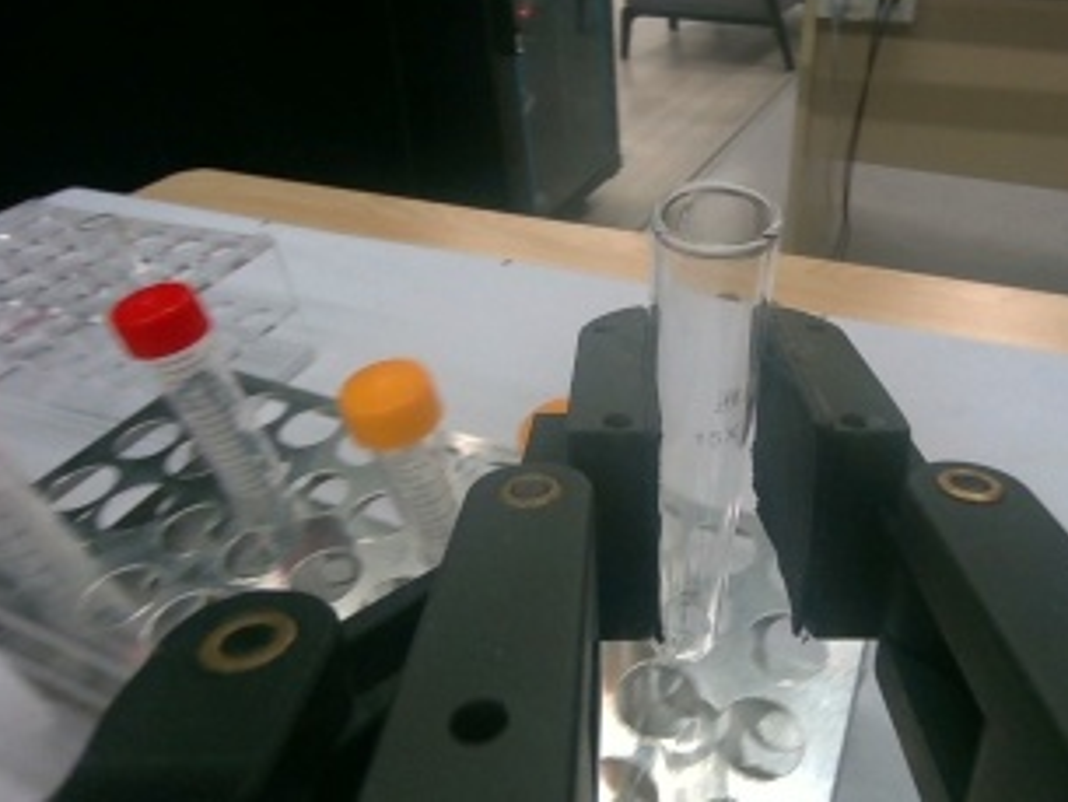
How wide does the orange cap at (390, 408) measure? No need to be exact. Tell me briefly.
Best guess: 2 cm.
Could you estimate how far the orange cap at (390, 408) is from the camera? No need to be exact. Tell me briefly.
About 17 cm.
